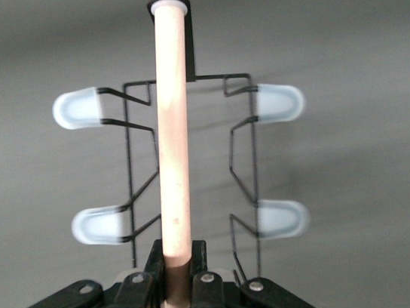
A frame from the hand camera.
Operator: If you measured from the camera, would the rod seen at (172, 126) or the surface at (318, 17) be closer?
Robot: the rod seen at (172, 126)
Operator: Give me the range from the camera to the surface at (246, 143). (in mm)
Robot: 406 millimeters
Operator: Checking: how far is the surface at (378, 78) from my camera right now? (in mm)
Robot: 381 millimeters
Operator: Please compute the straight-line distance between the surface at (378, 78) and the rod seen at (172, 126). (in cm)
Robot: 35.1 centimeters
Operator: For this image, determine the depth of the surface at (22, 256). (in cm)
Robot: 45.6 centimeters
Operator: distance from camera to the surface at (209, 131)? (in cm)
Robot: 40.5 centimeters
